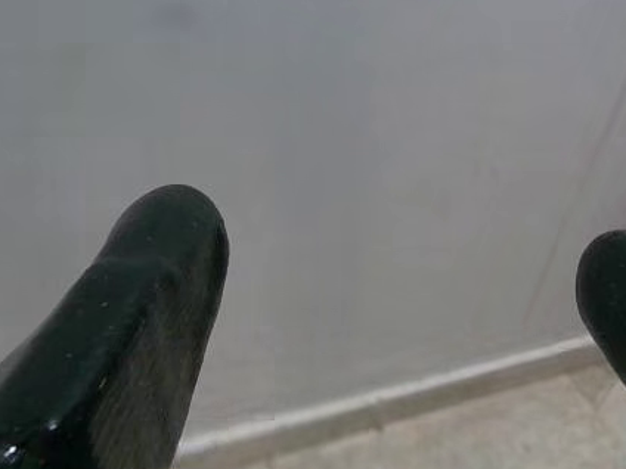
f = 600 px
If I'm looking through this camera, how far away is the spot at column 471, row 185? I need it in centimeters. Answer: 64.1 centimeters or so.
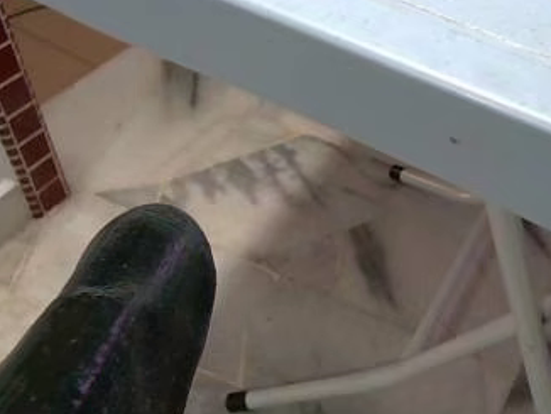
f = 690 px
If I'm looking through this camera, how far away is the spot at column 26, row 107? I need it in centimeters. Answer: 99.2 centimeters or so.
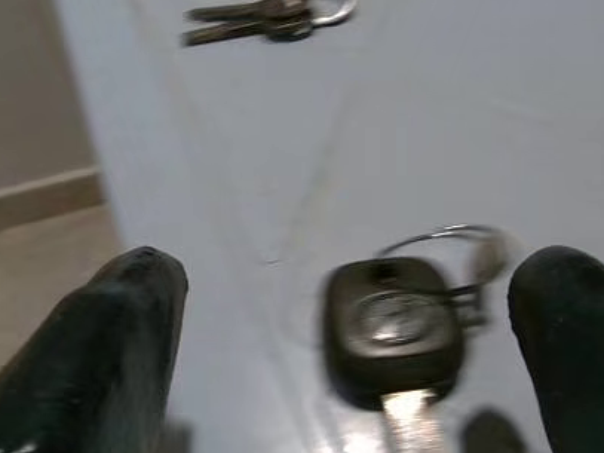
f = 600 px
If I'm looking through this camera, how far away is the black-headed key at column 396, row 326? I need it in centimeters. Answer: 13.4 centimeters or so.
